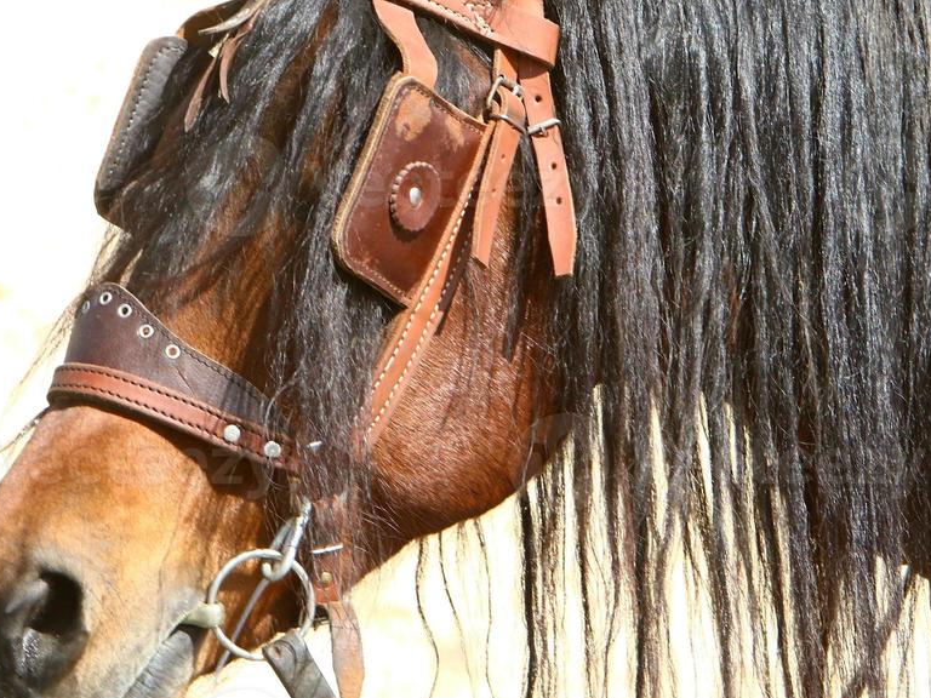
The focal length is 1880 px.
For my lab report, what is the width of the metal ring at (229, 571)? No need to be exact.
About 7 centimeters across.

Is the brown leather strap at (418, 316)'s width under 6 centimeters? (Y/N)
Y

